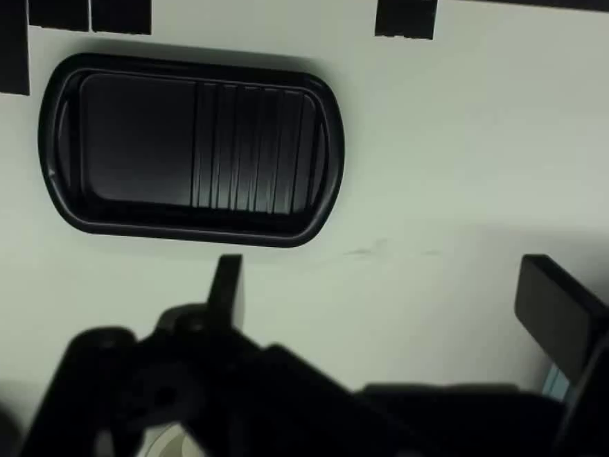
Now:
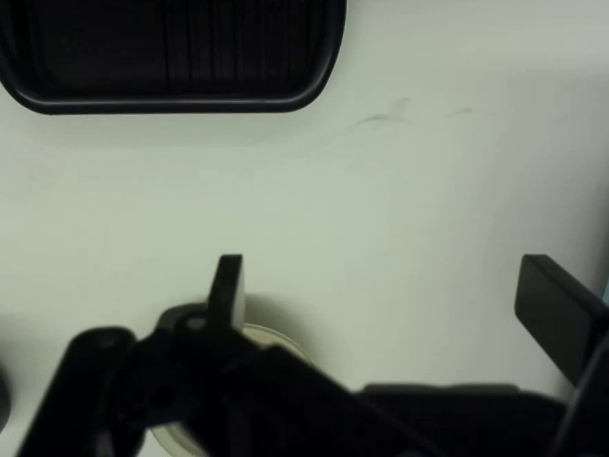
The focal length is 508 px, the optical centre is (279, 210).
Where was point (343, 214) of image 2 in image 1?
[326, 325]
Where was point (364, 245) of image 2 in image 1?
[341, 351]
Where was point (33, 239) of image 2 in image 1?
[61, 323]
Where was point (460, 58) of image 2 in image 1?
[432, 213]
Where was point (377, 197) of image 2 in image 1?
[355, 314]
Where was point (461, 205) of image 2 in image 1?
[424, 326]
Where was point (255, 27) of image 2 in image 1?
[267, 176]
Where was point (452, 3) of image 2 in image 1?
[429, 171]
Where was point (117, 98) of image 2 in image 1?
[148, 225]
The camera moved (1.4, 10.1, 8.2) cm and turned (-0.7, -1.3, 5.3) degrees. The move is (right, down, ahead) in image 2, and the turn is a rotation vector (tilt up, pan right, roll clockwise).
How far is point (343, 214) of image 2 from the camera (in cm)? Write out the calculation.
Same point in image 1: (326, 325)
Lens distortion: small
Corrected for the turn = (326, 325) rotated by (0.7, 1.3, -5.3) degrees = (348, 313)
Disparity in y = 313 − 214 = 99 px
Pixels from centre = 313 − 210 = 103 px
Depth = (focal length × move down − pixels from centre × move ahead) ÷ disparity = (508 × 10.1 − 103 × 8.2) ÷ 99 = (5130.8 − 844.6) ÷ 99 = 4286.2 ÷ 99 = 43.3 cm
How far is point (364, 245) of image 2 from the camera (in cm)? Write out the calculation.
Same point in image 1: (341, 351)
Lens distortion: small
Corrected for the turn = (341, 351) rotated by (0.7, 1.3, -5.3) degrees = (365, 338)
Disparity in y = 338 − 245 = 93 px
Pixels from centre = 338 − 210 = 128 px
Depth = (focal length × move down − pixels from centre × move ahead) ÷ disparity = (508 × 10.1 − 128 × 8.2) ÷ 93 = (5130.8 − 1049.6) ÷ 93 = 4081.2 ÷ 93 = 43.9 cm
